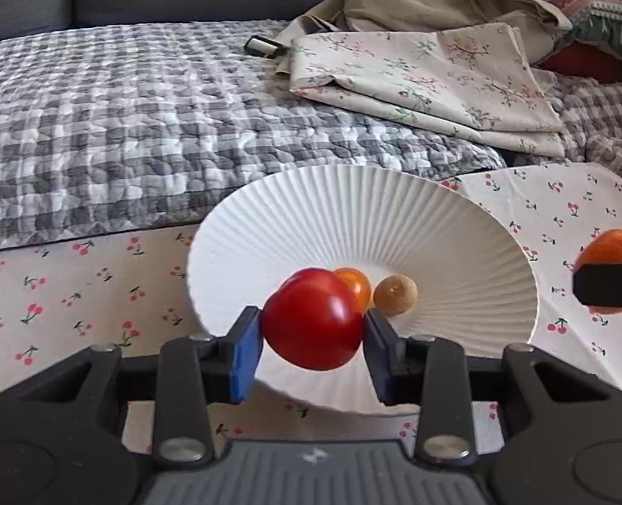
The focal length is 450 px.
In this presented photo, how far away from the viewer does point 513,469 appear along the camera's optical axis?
0.06 metres

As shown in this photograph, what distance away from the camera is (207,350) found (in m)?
0.11

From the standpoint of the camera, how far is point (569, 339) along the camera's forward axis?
0.28 m

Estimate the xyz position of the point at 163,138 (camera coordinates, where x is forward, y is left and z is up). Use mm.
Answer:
(350, 123, 93)

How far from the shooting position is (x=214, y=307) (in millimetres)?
241

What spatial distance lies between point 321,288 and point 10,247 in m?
0.29

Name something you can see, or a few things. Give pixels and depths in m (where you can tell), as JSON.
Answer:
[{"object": "brown fruit", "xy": [395, 292], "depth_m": 0.275}, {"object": "white ribbed plate", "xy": [296, 217], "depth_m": 0.326}, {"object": "red tomato", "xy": [314, 319], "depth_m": 0.141}, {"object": "small orange tomato", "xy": [354, 285]}]

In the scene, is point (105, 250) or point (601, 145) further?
point (601, 145)

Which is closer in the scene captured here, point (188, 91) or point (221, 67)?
point (188, 91)

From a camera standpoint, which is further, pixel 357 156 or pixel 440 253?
pixel 357 156

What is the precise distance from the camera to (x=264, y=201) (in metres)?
0.32

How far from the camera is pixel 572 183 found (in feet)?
1.32

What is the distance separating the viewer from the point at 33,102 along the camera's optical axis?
365mm

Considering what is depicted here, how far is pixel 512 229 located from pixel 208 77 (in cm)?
34.1

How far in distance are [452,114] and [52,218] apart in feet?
1.26

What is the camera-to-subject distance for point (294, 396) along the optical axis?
197 millimetres

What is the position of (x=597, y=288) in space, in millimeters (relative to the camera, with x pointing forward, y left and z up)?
(158, -118, -17)

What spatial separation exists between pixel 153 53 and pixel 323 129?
0.31 metres
